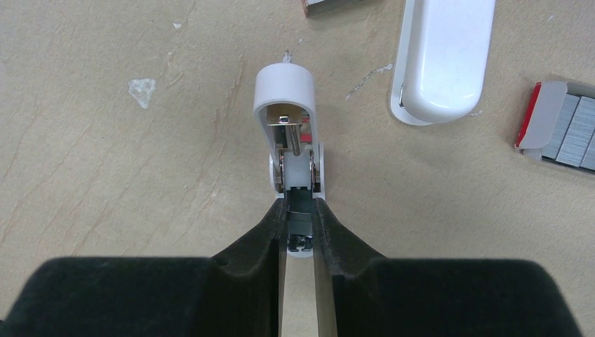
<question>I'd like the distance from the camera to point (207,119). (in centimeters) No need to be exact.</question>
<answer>17 cm</answer>
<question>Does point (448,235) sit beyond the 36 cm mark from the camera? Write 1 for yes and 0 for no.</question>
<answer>0</answer>
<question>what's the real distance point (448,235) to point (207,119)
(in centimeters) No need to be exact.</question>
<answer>15 cm</answer>
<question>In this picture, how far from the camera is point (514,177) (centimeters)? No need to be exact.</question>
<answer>17 cm</answer>
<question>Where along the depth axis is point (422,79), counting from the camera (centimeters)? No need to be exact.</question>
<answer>12 cm</answer>
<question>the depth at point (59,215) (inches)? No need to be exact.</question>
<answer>7 in</answer>
